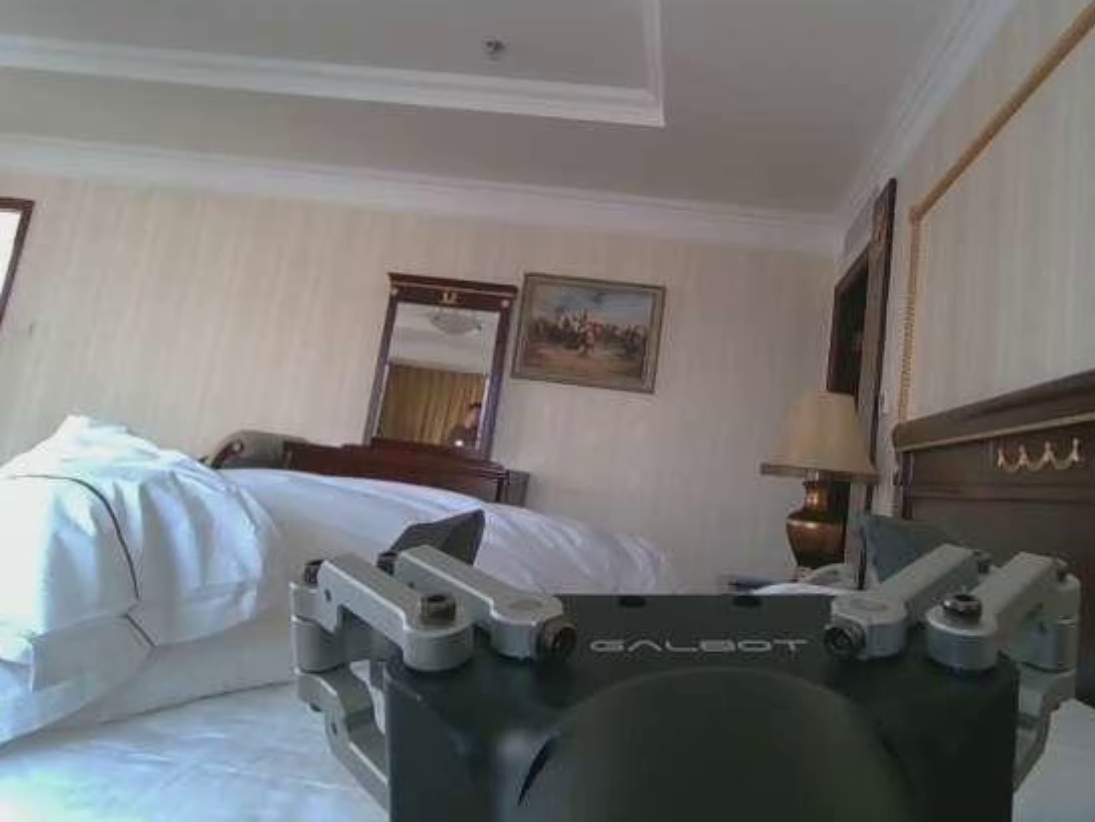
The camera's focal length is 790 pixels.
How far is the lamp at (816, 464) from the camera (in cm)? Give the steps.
Physical size ≈ 55.7 cm
Edges: (798, 401), (841, 551)
Apparent size = sqrt((841 - 798)^2 + (551 - 401)^2) = 156 px
Depth = focal length * physical size / apparent size = 790 * 55.7 / 156 = 282.1 cm
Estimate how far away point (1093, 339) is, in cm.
141.3
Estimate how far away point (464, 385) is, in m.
4.28
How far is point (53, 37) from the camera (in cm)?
363.3
